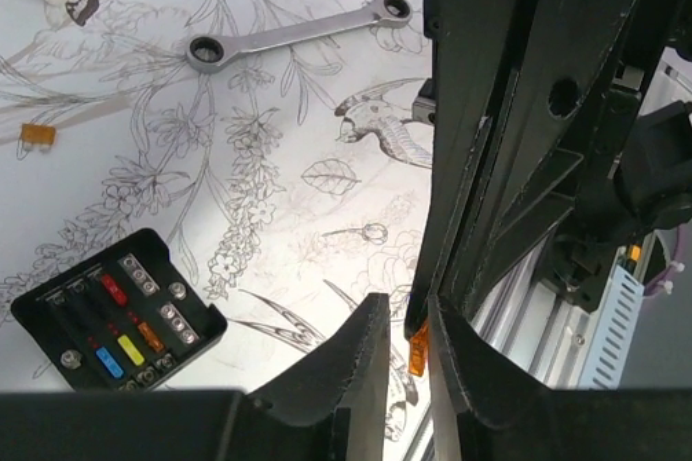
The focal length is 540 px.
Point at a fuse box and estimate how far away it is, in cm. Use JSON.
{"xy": [117, 307], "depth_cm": 32.6}
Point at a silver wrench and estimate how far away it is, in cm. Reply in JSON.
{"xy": [296, 32], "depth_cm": 48.4}
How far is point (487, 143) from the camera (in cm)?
14.6
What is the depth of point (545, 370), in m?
0.460
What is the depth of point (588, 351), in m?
0.484
